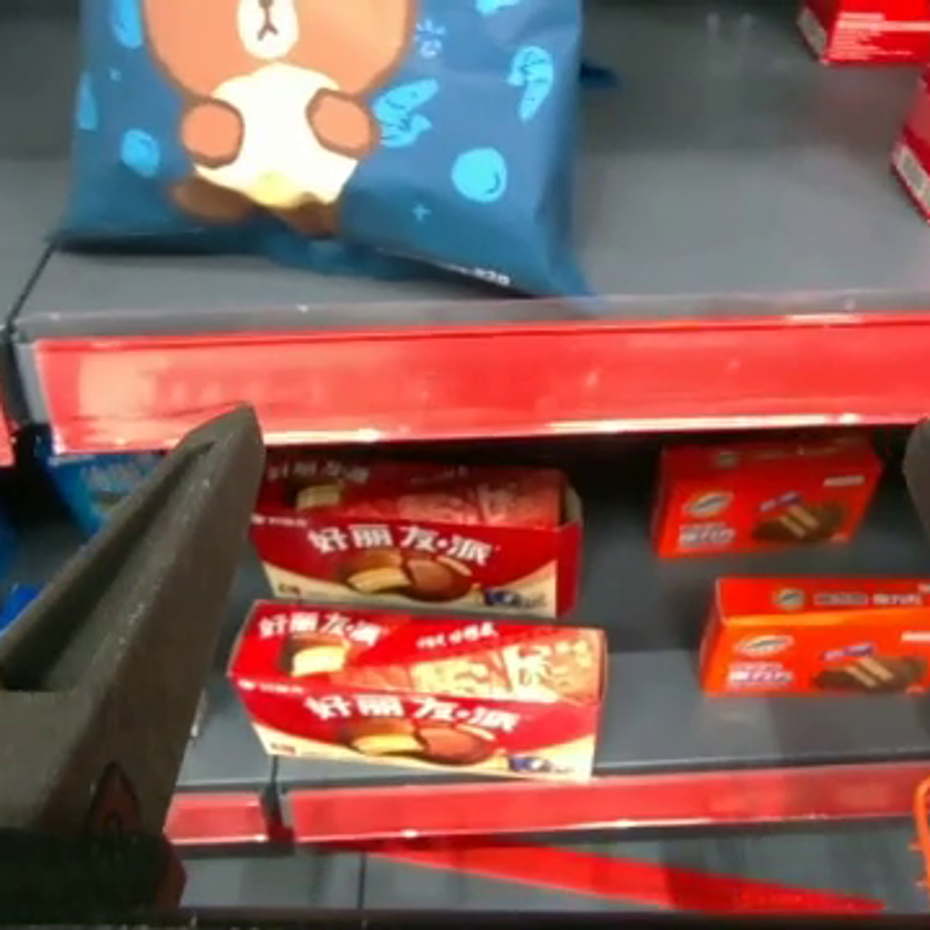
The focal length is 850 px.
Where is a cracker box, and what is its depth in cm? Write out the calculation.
Location: (463, 696)
Opposite edges: (230, 676), (600, 706)
Size in pixels = √((600 - 230)² + (706 - 676)²) = 371 px
True size ≈ 22.6 cm
Distance from the camera = focal length · true size / size in pixels = 850 · 22.6 / 371 = 51.8 cm
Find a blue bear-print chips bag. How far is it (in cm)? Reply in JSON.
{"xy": [319, 133], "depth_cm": 24.4}
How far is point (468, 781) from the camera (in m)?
0.578
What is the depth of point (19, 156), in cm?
35.7
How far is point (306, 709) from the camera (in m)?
0.532
